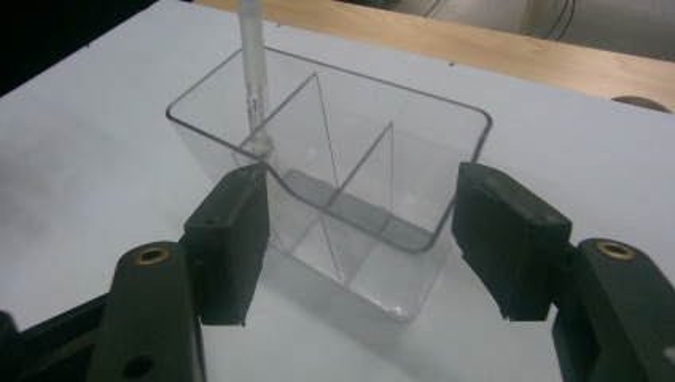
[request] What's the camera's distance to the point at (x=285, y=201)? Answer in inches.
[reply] The depth is 5.7 in.
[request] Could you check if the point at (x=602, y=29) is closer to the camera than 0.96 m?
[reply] no
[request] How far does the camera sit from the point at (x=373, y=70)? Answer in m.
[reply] The depth is 0.320 m.
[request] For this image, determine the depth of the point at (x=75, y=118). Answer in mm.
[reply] About 325 mm.
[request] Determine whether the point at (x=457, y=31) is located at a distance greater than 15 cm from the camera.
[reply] yes
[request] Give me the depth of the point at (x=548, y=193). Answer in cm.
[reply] Roughly 22.5 cm from the viewpoint.
